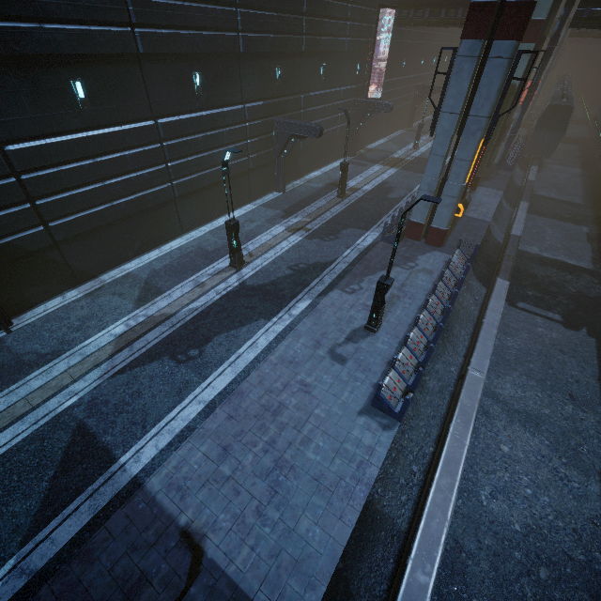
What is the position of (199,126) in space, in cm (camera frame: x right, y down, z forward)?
(-530, -915, 1579)

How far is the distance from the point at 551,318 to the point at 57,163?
74.7 feet

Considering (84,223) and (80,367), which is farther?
(84,223)

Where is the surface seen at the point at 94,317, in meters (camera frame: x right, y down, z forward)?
(-8.55, 0.72, 12.47)

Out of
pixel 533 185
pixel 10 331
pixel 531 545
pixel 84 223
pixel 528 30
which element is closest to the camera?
pixel 531 545

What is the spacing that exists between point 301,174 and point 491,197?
15233 millimetres

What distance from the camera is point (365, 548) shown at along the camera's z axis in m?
7.56

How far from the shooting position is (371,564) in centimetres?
746

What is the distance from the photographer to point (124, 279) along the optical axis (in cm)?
1448

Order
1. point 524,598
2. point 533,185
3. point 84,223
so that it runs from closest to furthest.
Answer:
1. point 524,598
2. point 84,223
3. point 533,185

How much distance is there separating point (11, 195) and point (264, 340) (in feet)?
34.2

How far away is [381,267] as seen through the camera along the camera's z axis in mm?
15844

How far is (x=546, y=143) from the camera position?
3130cm

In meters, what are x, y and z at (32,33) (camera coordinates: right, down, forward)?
(-8.62, -8.59, 9.66)

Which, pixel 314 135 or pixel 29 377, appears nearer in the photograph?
pixel 29 377

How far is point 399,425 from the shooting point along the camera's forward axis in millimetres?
9445

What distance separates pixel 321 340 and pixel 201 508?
656cm

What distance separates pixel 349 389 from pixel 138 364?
7536 mm

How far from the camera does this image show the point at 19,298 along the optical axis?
40.4 feet

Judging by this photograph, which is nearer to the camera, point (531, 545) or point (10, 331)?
point (531, 545)

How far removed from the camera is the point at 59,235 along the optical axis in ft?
40.8

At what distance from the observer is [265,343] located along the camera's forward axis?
460 inches

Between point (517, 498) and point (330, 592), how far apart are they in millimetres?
6204
